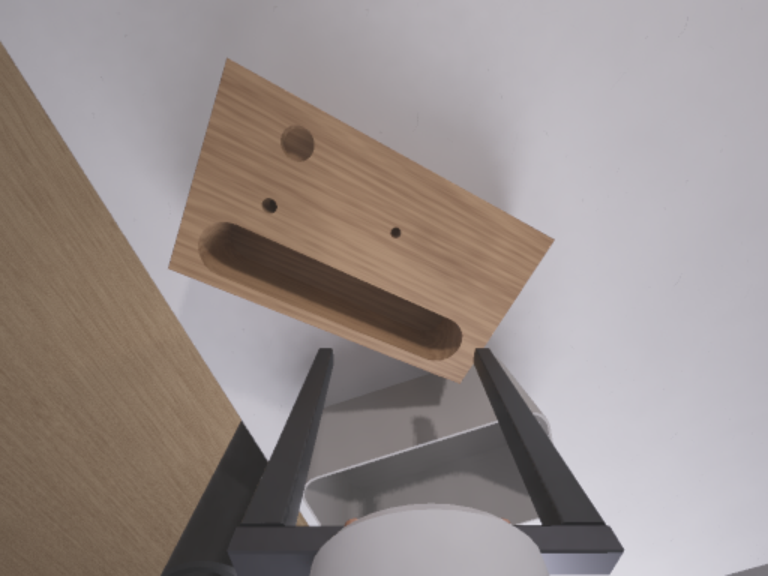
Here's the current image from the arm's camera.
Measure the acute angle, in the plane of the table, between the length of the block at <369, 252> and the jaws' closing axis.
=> 26°.
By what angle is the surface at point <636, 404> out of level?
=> 0°.
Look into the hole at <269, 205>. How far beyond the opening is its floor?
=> 14 millimetres.
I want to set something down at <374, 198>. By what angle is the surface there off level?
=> 0°.
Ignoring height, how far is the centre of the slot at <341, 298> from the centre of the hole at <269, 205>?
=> 60 millimetres.
